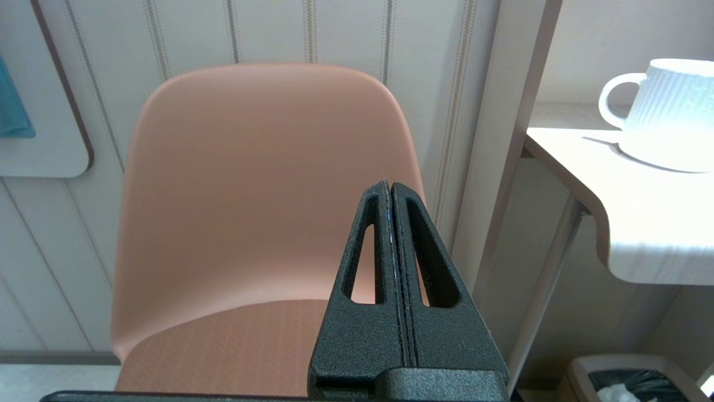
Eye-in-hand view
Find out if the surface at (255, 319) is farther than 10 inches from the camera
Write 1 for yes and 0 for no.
1

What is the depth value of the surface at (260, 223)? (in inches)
~21.6 inches

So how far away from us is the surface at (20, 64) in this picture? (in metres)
~0.527 metres

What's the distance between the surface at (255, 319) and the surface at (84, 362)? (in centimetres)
~62.0 centimetres

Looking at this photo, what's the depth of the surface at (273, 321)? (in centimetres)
~52.8 centimetres

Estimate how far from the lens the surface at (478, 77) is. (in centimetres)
~53.3 centimetres

